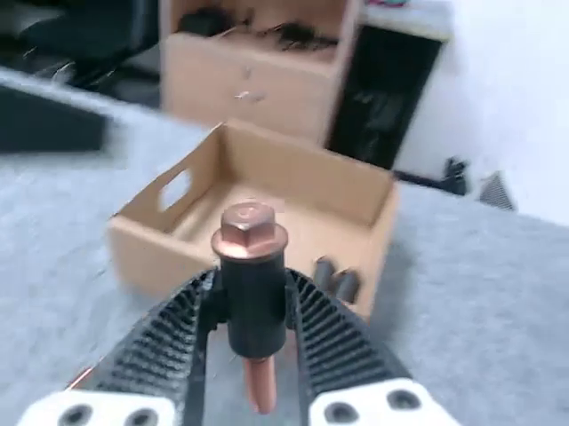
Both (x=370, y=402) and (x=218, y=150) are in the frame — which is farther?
(x=218, y=150)

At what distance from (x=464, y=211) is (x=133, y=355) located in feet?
1.428

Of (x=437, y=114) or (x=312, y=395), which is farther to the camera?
(x=437, y=114)

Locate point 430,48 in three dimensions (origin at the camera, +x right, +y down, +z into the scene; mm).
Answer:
(459, -483, 1228)

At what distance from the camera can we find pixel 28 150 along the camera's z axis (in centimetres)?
43.6

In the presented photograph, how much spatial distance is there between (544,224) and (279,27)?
3.142 feet

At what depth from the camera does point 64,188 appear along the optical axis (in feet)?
1.310

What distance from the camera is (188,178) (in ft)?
1.273

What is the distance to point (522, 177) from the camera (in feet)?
3.635

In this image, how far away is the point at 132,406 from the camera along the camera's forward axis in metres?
0.071

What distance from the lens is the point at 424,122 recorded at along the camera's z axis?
4.620ft

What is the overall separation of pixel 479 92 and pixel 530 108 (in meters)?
0.158

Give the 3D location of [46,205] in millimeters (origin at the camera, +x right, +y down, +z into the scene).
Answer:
(-218, -2, 381)

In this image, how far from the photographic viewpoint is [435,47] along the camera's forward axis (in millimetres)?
1223

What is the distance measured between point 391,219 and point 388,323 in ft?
0.279

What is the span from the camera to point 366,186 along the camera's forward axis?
0.403 m
